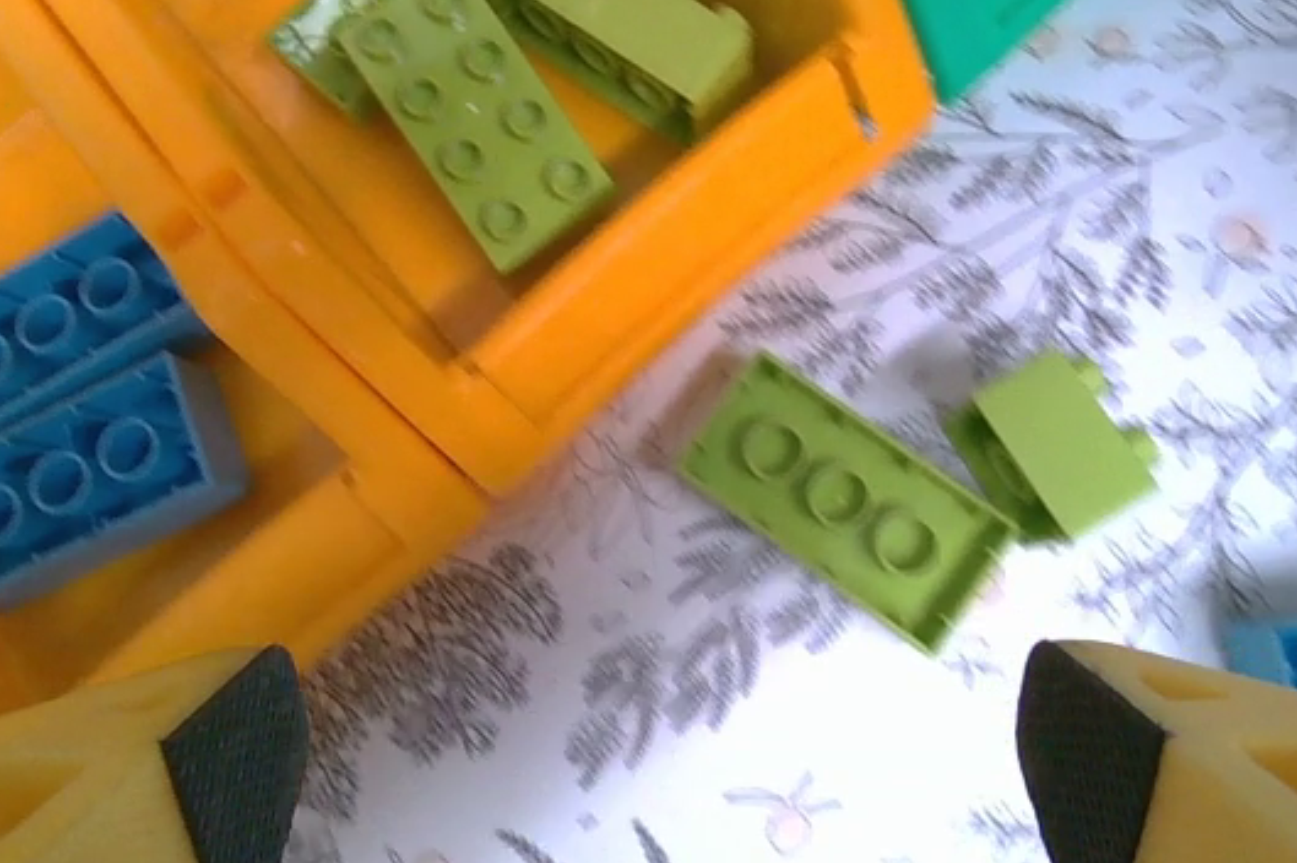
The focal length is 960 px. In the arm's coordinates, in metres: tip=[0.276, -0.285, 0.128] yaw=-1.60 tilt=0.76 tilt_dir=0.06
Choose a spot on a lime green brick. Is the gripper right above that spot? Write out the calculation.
Lime green brick: pixel (623, 25)
Spot straight below the gripper: (703, 662)
Gap right in the picture: about -0.012 m
Gap up in the picture: about 0.129 m
Picture right, in the arm's axes = (cos(yaw), sin(yaw)) = (cos(-1.60), sin(-1.60)) = (-0.029, -1.000)
Picture up, in the arm's axes = (-sin(yaw), cos(yaw)) = (1.000, -0.029)
Move = gap right * picture right + gap up * picture up = -0.012 * (-0.029, -1.000) + 0.129 * (1.000, -0.029) = (0.129, 0.008) m
Target = tip + move = (0.276, -0.285) + (0.129, 0.008) = (0.405, -0.277) m
Distance to move = sqrt(0.129^2 + 0.008^2) = 0.129 m
Lined up (within 0.02 m)? 0.129 >= 0.02, so no
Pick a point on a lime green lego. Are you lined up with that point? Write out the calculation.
Lime green lego: pixel (783, 454)
Spot straight below the gripper: (703, 662)
Gap right in the picture: about 0.018 m
Gap up in the picture: about 0.042 m
Picture right, in the arm's axes = (cos(yaw), sin(yaw)) = (cos(-1.60), sin(-1.60)) = (-0.029, -1.000)
Picture up, in the arm's axes = (-sin(yaw), cos(yaw)) = (1.000, -0.029)
Move = gap right * picture right + gap up * picture up = 0.018 * (-0.029, -1.000) + 0.042 * (1.000, -0.029) = (0.041, -0.019) m
Target = tip + move = (0.276, -0.285) + (0.041, -0.019) = (0.317, -0.304) m
Distance to move = sqrt(0.041^2 + (-0.019)^2) = 0.045 m
Lined up (within 0.02 m)? 0.045 >= 0.02, so no
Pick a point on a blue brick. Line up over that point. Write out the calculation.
Blue brick: pixel (128, 462)
Spot straight below the gripper: (703, 662)
Gap right in the picture: about -0.120 m
Gap up in the picture: about 0.042 m
Picture right, in the arm's axes = (cos(yaw), sin(yaw)) = (cos(-1.60), sin(-1.60)) = (-0.029, -1.000)
Picture up, in the arm's axes = (-sin(yaw), cos(yaw)) = (1.000, -0.029)
Move = gap right * picture right + gap up * picture up = -0.120 * (-0.029, -1.000) + 0.042 * (1.000, -0.029) = (0.045, 0.119) m
Target = tip + move = (0.276, -0.285) + (0.045, 0.119) = (0.321, -0.166) m
Distance to move = sqrt(0.045^2 + 0.119^2) = 0.127 m
Lined up to begin with (within 0.02 m)? 0.127 >= 0.02, so no
